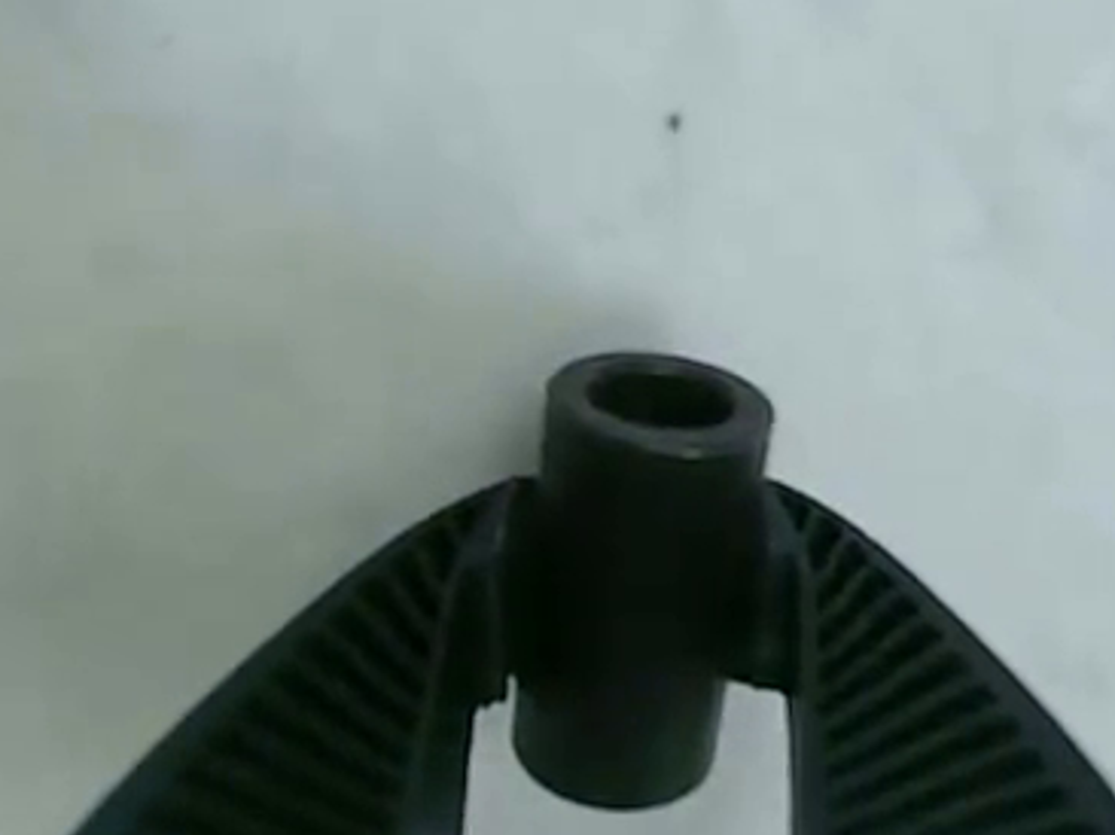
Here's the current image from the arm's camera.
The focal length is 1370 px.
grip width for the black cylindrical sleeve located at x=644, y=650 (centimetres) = 1.9
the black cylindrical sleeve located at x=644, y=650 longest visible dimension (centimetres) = 4.0
